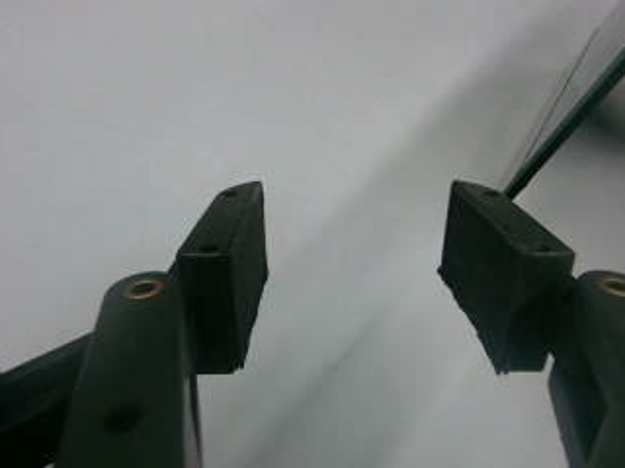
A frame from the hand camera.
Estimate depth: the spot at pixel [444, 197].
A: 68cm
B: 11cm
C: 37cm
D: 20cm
D: 20cm
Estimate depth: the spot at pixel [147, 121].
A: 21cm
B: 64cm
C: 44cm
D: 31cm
A: 21cm
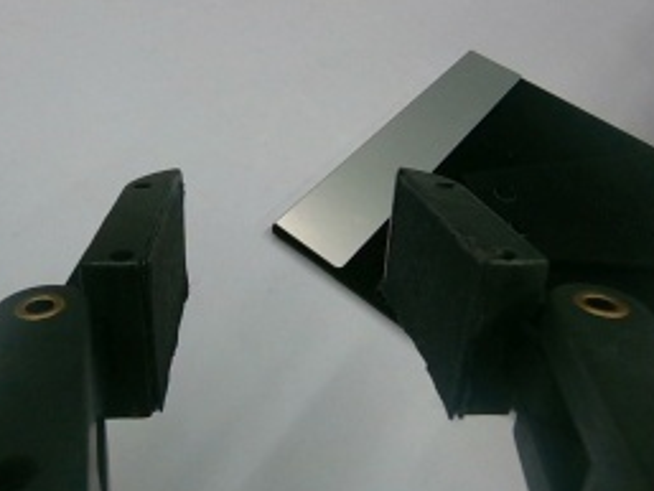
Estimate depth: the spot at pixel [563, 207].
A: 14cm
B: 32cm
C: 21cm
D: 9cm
C: 21cm
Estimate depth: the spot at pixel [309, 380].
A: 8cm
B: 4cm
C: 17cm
C: 17cm
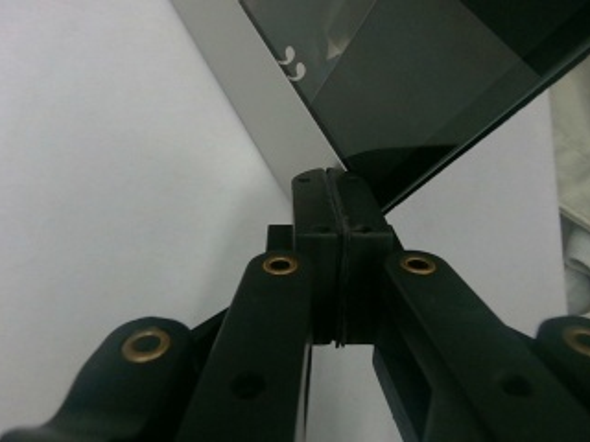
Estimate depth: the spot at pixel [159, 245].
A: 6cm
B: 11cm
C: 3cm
B: 11cm
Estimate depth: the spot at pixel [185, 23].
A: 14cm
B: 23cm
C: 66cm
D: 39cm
A: 14cm
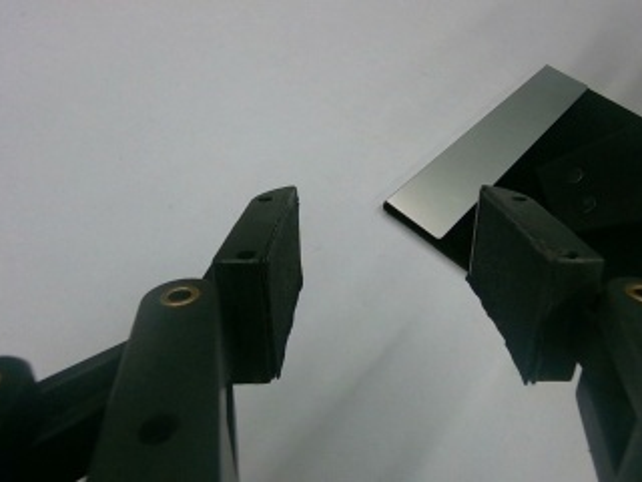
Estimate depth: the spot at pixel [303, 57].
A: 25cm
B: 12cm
A: 25cm
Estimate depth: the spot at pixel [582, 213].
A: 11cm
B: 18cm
B: 18cm
